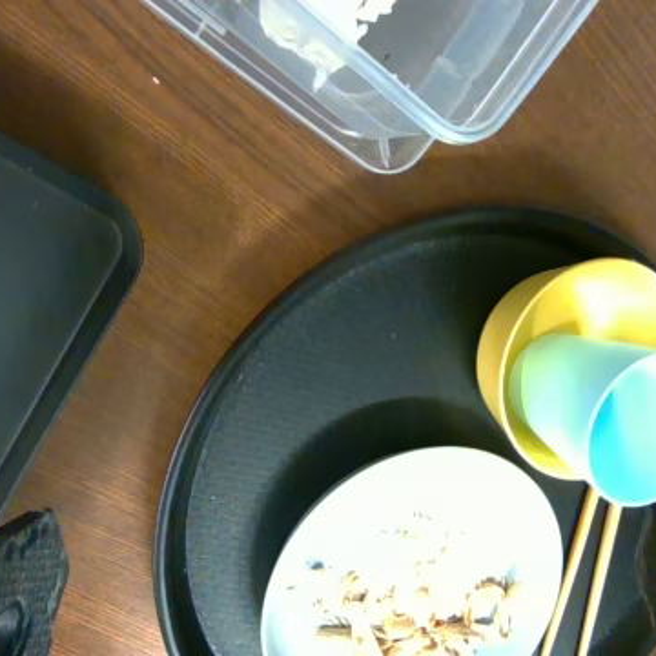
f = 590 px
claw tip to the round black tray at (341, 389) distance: 8.9 inches
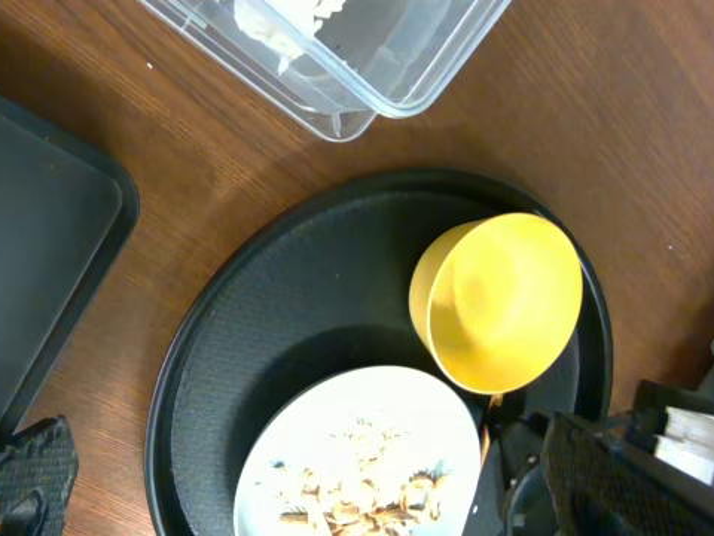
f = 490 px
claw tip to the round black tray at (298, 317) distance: 8.8 inches
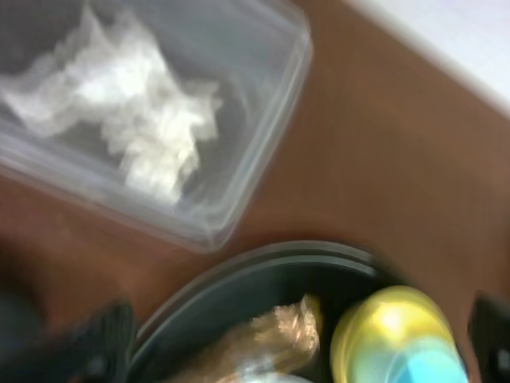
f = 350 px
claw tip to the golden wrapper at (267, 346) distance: 9.1 inches
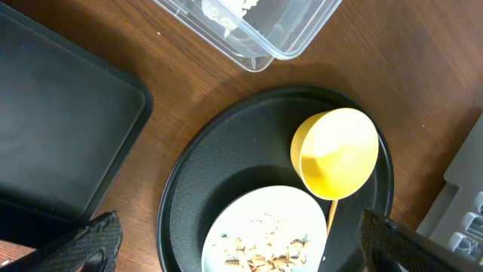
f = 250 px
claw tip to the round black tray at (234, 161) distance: 8.8 inches
